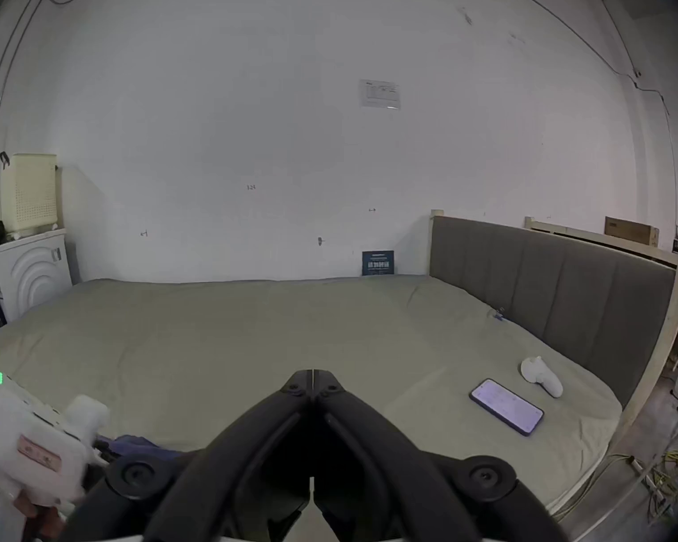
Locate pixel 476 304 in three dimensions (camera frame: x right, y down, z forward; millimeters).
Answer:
(484, 118, 805)

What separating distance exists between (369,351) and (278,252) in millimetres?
789

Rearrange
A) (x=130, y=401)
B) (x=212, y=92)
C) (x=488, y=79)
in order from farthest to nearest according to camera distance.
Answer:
(x=488, y=79) → (x=212, y=92) → (x=130, y=401)

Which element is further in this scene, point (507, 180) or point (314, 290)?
point (507, 180)

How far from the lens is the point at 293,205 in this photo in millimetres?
1197

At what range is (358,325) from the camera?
76.1 centimetres

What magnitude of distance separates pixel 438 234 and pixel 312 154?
74.0 centimetres

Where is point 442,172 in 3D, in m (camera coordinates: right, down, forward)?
(0.584, -0.541, 1.268)

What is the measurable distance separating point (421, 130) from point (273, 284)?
3.672 ft

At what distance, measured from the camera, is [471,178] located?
1305mm

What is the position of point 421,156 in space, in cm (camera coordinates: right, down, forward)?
(45.4, -60.7, 123.0)

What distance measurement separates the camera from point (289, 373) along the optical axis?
53.1 centimetres

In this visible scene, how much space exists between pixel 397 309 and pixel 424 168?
831 mm

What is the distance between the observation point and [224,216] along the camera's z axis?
1.153m

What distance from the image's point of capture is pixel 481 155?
127.7cm

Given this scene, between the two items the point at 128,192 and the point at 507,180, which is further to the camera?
the point at 507,180

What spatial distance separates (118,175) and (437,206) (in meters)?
1.814

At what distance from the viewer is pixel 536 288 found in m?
0.583

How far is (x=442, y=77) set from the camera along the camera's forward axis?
1.115m

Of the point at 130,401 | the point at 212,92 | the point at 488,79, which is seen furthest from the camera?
the point at 488,79

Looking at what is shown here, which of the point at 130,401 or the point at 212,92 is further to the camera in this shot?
the point at 212,92

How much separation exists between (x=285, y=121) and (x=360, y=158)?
16.37 inches

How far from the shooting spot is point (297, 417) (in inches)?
3.00
